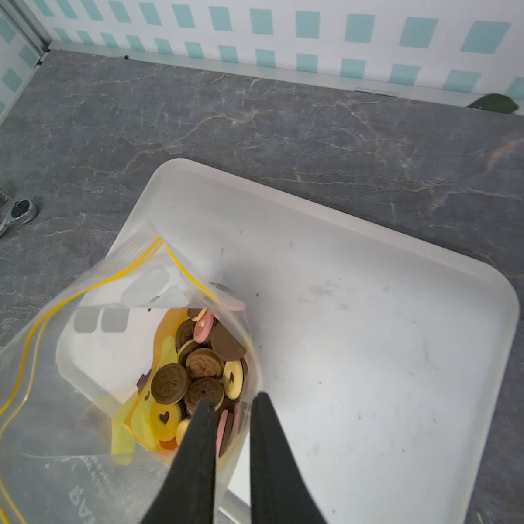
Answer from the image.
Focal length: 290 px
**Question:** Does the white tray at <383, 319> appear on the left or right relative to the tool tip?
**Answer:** Right.

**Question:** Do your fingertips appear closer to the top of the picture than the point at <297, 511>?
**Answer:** Yes.

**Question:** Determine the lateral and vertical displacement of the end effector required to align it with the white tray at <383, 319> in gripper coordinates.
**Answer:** 5.5 inches to the right, 3.2 inches down.

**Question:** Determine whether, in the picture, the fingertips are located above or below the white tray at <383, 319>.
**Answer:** Below.

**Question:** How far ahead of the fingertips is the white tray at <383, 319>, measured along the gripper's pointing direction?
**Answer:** 6.0 inches.

